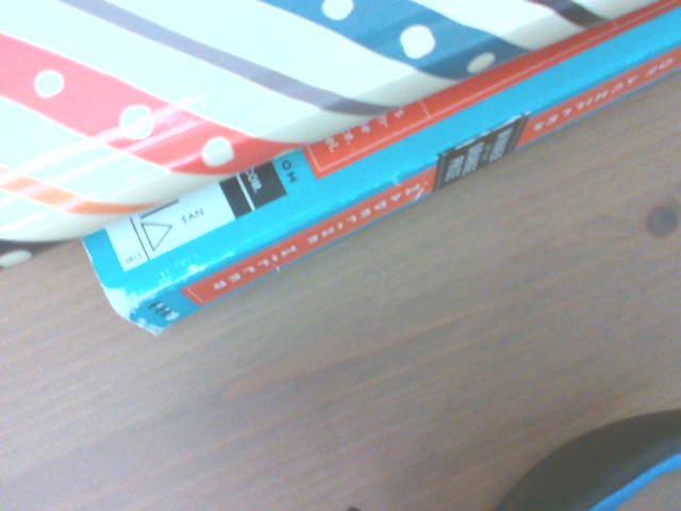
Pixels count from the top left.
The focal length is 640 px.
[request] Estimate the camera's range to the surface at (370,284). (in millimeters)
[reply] 181 millimeters
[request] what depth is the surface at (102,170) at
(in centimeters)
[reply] 11.9 centimeters
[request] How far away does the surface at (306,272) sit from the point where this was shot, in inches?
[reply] 7.1 inches
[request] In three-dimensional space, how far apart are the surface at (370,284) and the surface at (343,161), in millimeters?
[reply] 42 millimeters
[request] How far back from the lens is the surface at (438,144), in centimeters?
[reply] 15.7 centimeters
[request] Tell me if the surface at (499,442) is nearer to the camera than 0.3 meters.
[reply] Yes
